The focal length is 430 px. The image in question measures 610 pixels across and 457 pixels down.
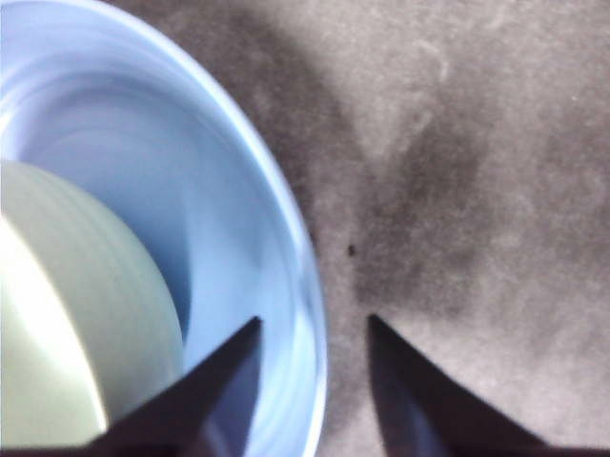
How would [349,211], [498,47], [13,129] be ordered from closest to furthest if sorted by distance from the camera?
[498,47] < [349,211] < [13,129]

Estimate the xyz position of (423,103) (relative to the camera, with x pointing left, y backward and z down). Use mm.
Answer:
(-30, -118, -34)

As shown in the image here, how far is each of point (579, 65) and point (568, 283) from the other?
2.15 inches

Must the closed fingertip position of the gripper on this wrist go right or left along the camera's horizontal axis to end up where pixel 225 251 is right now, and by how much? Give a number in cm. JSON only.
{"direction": "left", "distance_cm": 3.0}

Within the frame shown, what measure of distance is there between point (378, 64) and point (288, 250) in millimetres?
60

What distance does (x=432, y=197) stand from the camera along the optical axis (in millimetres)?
122

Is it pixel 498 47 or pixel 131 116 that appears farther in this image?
pixel 131 116

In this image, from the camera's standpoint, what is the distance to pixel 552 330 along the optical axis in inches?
4.61

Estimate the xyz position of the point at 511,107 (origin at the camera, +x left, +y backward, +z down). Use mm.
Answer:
(-51, -110, -31)

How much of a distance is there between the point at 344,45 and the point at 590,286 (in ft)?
0.30

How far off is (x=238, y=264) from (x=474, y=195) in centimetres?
7.6

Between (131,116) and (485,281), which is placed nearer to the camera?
(485,281)

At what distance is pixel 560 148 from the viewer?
0.11 metres

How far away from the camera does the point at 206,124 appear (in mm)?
132

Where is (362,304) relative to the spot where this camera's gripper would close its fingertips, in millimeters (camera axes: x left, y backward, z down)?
(-15, -13, -5)

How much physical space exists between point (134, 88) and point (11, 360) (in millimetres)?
116

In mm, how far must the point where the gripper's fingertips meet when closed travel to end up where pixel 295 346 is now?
18

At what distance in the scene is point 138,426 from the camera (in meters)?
0.07

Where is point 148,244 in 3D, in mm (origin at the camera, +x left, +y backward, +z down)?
(58, -153, 6)

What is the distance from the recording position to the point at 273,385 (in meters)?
0.15

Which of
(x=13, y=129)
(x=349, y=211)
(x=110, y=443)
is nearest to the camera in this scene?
(x=110, y=443)

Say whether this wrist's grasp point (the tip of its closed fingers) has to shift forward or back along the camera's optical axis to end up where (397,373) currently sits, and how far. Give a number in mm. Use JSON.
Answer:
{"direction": "back", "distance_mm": 35}

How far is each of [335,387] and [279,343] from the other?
0.03 m

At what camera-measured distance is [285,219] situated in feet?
0.42

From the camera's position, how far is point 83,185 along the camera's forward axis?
0.16 metres

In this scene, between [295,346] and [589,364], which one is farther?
[295,346]

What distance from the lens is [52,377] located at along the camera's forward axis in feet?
0.55
